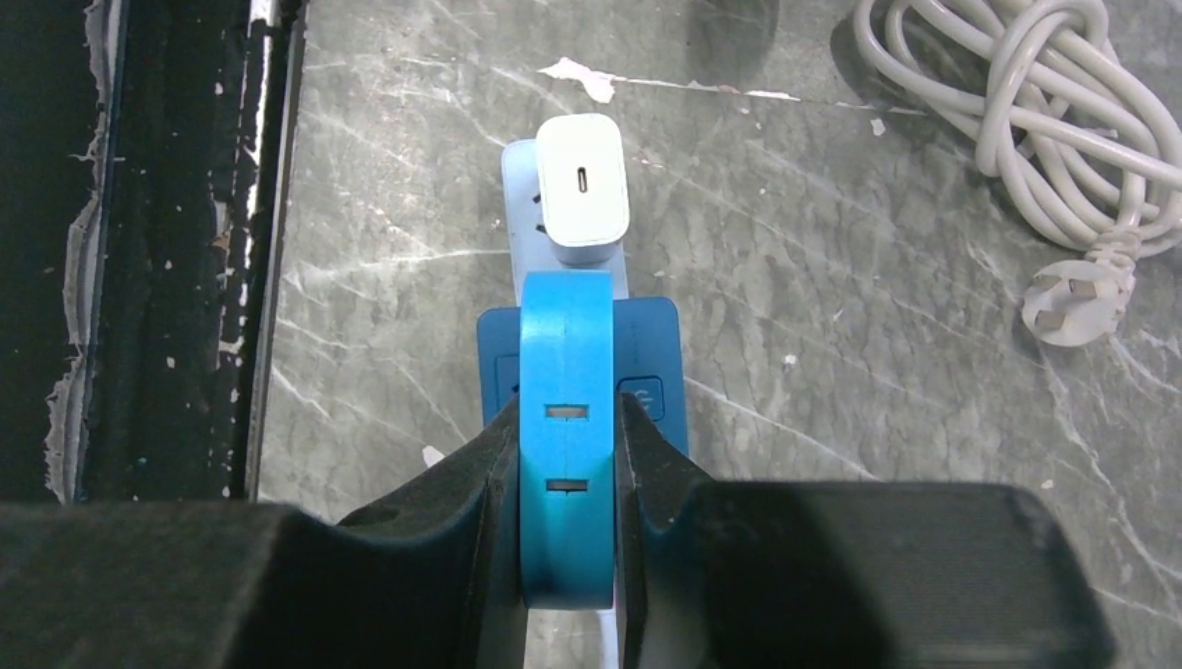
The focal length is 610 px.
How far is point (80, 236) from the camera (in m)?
0.248
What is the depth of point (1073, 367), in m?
0.272
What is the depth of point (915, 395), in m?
0.269
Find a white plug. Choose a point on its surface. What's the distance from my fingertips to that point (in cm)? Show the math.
Where the fingertips would meet: pixel (578, 408), depth ~ 14.9 cm
White plug: pixel (580, 142), depth ~ 19.4 cm
Forward = object depth - fingertip depth = 19.4 - 14.9 = 4.5 cm
Right of the fingertips ~ -0.1 cm
Down from the fingertips ~ -7.9 cm
Distance = sqrt(forward**2 + right**2 + down**2) = sqrt(4.5**2 + (-0.1)**2 + (-7.9)**2) = 9.1 cm
